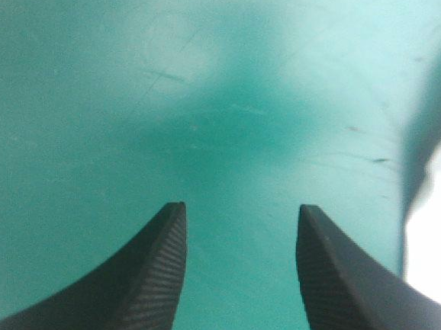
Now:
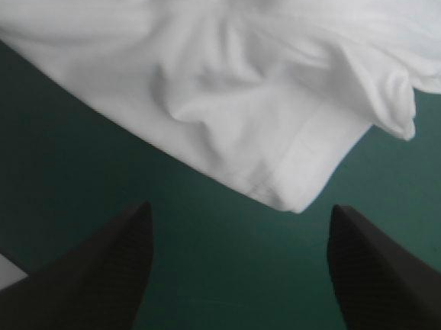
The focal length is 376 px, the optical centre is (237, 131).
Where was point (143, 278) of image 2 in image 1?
on the gripper
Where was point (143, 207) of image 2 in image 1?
on the gripper
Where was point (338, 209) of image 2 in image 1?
on the gripper
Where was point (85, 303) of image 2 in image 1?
on the gripper
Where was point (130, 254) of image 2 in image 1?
on the gripper
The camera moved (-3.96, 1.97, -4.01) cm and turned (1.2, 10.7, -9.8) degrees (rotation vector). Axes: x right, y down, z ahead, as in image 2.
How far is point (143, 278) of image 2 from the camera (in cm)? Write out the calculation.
In image 1: it moves with the camera, so can't triangulate
Estimated depth ~ 11.1 cm
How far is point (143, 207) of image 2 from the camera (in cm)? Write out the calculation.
In image 1: it moves with the camera, so can't triangulate
Estimated depth ~ 11.2 cm
